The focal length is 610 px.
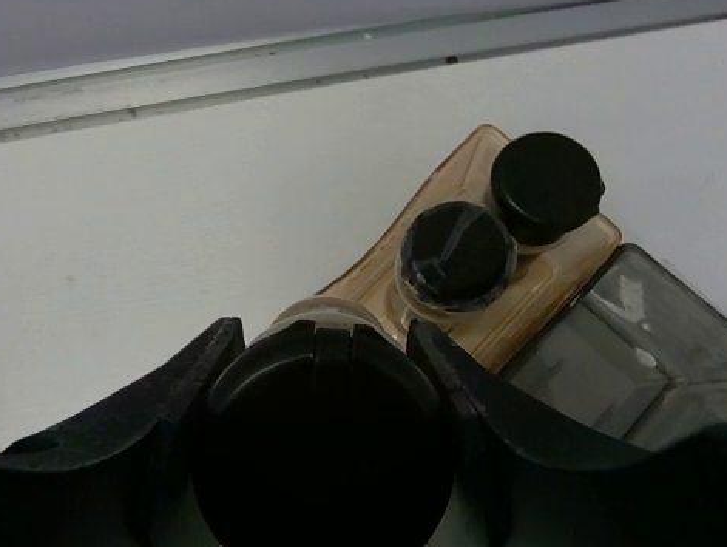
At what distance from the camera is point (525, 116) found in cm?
34.8

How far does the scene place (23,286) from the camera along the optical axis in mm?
315

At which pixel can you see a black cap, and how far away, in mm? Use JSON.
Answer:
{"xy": [326, 473], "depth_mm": 94}

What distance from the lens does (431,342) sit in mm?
126

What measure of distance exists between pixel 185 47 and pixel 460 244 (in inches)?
9.44

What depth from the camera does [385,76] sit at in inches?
13.98

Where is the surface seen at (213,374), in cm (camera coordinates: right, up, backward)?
(-2.8, -1.9, -11.2)

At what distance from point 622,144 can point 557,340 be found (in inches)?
4.72

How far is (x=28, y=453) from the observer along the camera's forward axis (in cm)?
6.7

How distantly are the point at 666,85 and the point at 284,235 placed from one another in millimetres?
237

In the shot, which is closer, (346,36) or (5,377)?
(5,377)

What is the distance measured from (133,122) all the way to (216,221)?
8.0cm

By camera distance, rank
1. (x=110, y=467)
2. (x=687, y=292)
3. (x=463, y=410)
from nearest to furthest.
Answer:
(x=110, y=467), (x=463, y=410), (x=687, y=292)

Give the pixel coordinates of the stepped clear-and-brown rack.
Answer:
(368, 285)

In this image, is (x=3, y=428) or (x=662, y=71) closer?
(x=3, y=428)

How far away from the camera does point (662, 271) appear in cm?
26.4

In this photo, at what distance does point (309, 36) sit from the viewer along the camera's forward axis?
36.7 centimetres

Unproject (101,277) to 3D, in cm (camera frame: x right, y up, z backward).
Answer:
(-14.1, -0.2, -31.8)

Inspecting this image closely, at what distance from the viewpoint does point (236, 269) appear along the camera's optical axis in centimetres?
32.2
